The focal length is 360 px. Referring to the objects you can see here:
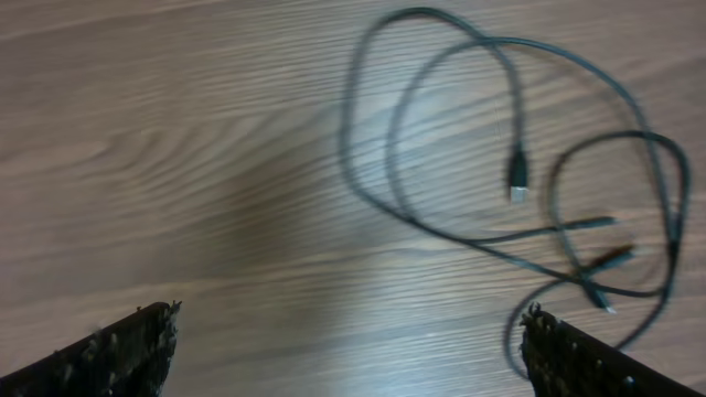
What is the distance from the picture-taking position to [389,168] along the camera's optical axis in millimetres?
293

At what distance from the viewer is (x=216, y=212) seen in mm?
291

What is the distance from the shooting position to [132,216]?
0.289 metres

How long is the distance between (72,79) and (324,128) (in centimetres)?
20.1

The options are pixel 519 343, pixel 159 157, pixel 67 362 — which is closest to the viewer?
pixel 67 362

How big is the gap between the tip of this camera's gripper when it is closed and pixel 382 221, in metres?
0.203

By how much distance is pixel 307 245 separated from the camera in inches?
11.64

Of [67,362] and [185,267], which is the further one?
[185,267]

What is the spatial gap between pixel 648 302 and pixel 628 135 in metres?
0.148

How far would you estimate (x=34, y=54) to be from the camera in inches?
10.86

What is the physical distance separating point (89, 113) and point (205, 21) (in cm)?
11.7

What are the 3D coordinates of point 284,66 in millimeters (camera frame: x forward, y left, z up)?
(283, 56, 105)

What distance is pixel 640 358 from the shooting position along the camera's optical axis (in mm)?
316

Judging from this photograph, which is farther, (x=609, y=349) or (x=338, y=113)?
(x=338, y=113)

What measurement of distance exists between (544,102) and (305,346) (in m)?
0.285

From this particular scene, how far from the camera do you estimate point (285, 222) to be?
11.55 inches

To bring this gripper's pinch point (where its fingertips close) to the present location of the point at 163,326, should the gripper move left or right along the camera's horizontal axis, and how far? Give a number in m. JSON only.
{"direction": "left", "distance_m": 0.046}

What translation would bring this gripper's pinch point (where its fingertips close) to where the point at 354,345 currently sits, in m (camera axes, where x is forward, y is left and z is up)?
(0.210, -0.001, -0.091)

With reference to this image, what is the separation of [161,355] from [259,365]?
0.243 metres

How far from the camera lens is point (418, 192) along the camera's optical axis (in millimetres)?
295

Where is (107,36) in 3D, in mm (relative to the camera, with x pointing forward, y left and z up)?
(276, 192, 127)

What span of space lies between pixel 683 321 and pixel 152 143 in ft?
1.568

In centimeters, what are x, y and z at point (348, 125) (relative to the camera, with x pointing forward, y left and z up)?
(28.8, 0.5, 6.0)

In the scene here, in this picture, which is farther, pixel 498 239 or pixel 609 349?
pixel 498 239

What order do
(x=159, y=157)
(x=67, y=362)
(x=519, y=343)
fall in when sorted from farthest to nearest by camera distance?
(x=519, y=343) → (x=159, y=157) → (x=67, y=362)

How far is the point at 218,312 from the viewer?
11.74 inches

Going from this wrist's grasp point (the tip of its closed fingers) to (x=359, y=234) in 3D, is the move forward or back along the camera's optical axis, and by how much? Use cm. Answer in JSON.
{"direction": "forward", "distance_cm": 20.1}
